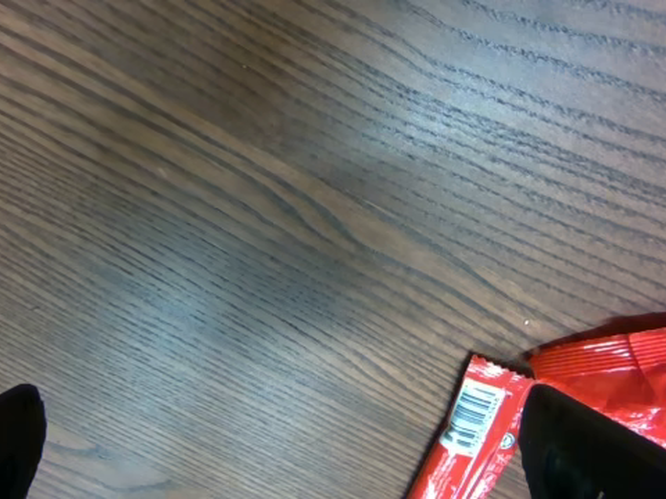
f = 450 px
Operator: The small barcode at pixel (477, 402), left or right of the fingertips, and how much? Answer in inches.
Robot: Right by 3.3 inches.
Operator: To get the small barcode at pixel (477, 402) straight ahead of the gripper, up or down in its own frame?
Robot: Down.
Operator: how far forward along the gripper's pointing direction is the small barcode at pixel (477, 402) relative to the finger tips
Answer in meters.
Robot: 0.069 meters.
